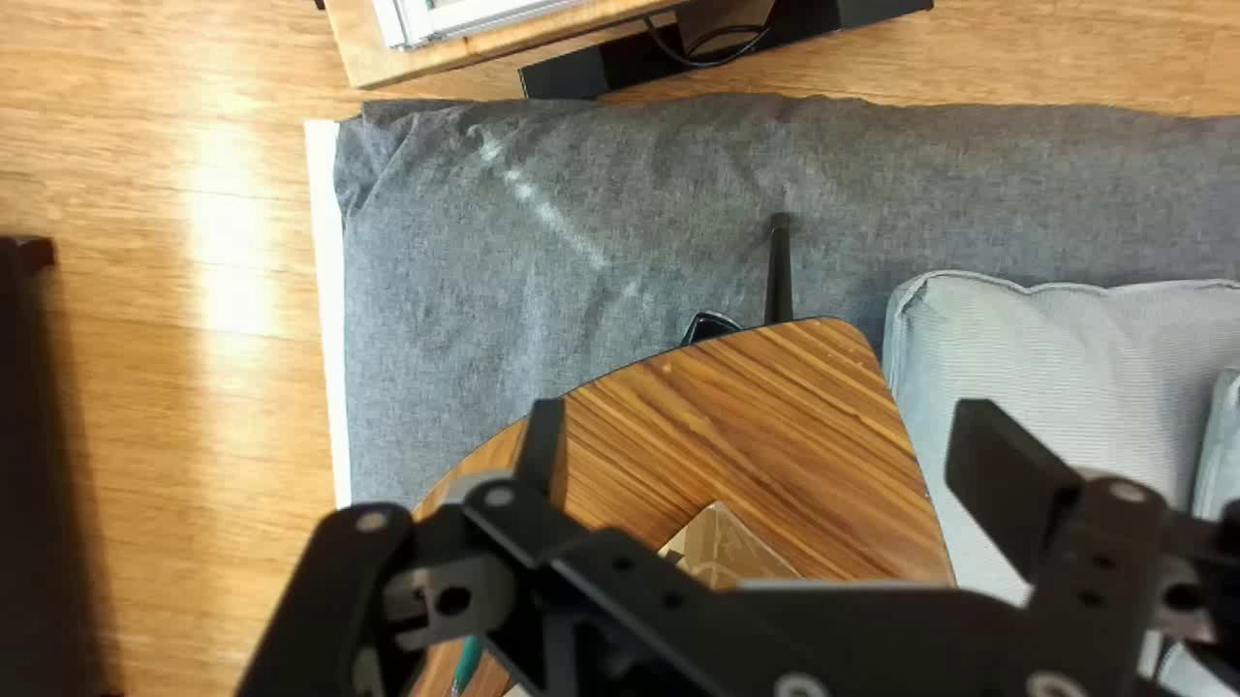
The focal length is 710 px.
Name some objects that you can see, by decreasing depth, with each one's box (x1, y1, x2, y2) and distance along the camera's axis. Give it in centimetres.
1. dark wooden furniture: [0, 238, 108, 695], 152.4 cm
2. black metal stand: [518, 0, 933, 99], 101.3 cm
3. gray mattress: [335, 95, 1240, 504], 82.9 cm
4. light gray cushion: [884, 271, 1240, 602], 62.6 cm
5. black metal stand: [764, 213, 793, 325], 61.9 cm
6. brown cardboard box: [660, 501, 800, 590], 33.8 cm

